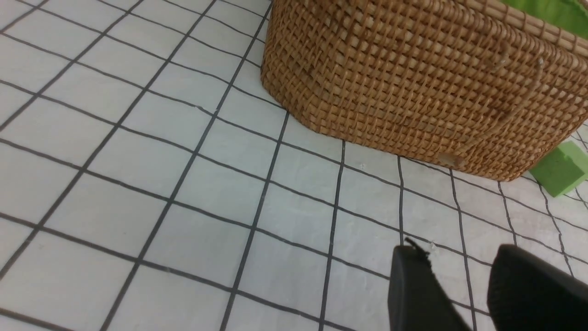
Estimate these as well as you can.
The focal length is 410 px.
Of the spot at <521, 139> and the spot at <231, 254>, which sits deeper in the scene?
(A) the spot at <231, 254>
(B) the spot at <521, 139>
B
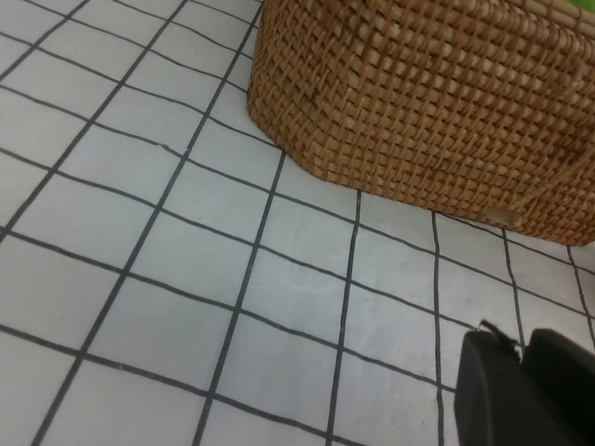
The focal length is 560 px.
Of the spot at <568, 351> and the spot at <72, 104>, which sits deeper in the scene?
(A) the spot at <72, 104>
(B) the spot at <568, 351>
A
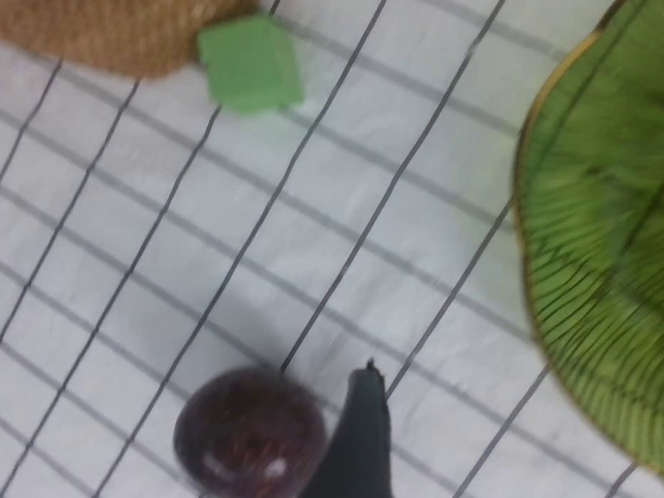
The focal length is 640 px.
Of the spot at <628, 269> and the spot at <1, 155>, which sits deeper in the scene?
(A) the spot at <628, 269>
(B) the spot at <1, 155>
B
